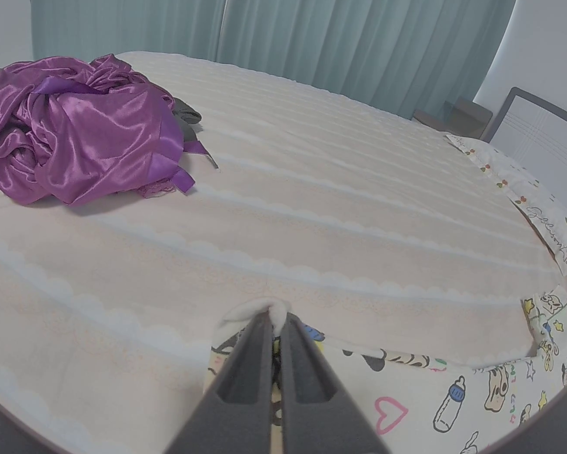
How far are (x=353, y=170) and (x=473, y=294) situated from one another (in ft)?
0.822

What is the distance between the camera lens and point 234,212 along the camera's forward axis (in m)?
0.220

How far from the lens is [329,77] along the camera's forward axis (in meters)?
1.084

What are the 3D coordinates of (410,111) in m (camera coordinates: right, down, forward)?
(0.851, -0.736, 1.250)

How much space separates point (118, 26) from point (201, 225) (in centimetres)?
157.6

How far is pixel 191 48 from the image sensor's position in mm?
948

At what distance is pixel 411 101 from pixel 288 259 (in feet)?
5.031

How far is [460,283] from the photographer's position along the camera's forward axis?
0.756 ft

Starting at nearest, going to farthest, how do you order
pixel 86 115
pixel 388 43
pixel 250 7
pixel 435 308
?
pixel 86 115
pixel 435 308
pixel 250 7
pixel 388 43

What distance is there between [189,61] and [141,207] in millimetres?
881

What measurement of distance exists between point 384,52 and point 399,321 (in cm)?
137.6

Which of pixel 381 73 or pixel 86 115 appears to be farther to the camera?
pixel 381 73

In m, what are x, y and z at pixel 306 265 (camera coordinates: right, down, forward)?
(0.020, 0.034, 0.199)

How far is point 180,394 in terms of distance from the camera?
108 mm

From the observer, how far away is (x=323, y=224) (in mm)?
242

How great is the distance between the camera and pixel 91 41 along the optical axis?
2.731ft

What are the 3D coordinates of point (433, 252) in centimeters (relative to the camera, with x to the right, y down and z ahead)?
(19.1, 3.6, 25.8)

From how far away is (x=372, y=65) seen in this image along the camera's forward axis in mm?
1024

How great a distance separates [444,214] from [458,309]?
19.8 cm

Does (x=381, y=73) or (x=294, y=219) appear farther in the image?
(x=381, y=73)

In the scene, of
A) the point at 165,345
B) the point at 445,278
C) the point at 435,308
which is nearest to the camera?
the point at 165,345

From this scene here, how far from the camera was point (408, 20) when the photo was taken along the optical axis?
0.826 m

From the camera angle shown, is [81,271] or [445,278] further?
[445,278]
